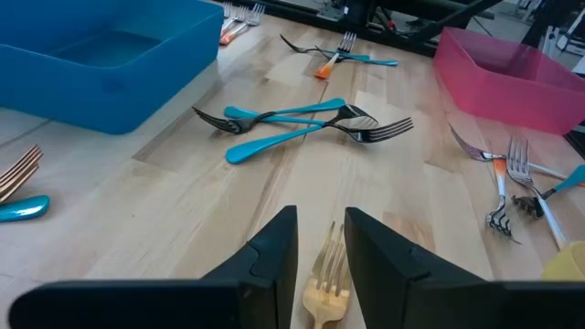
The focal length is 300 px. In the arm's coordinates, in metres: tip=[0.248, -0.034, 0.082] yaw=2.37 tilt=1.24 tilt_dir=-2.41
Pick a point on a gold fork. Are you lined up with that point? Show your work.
Gold fork: pixel (326, 283)
Going straight down, the gripper lands at: (279, 328)
Error right in the image ≈ 0.031 m
Error up in the image ≈ 0.030 m
Image right, in the arm's axes = (cos(yaw), sin(yaw)) = (cos(2.37), sin(2.37)) = (-0.717, 0.697)
Image up, in the arm's axes = (-sin(yaw), cos(yaw)) = (-0.697, -0.717)
Move = error right * image right + error up * image up = 0.031 * (-0.717, 0.697) + 0.030 * (-0.697, -0.717) = (-0.043, 0.000) m
Target = tip + move = (0.248, -0.034) + (-0.043, 0.000) = (0.205, -0.034) m
Distance to move = sqrt((-0.043)^2 + 0.000^2) = 0.043 m
Lined up (within 0.02 m)? 0.043 >= 0.02, so no
